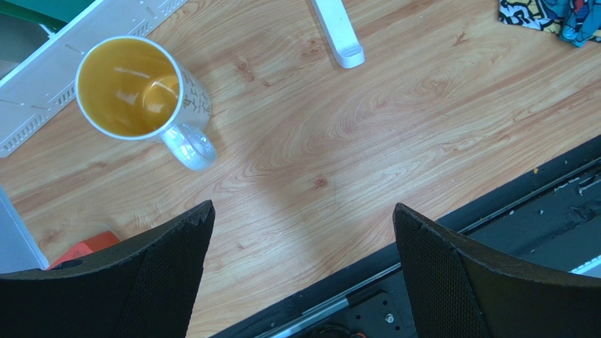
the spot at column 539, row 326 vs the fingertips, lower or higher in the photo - Lower
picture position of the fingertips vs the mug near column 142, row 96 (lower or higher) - Lower
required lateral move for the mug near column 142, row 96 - Left
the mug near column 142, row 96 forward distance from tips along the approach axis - 210 mm
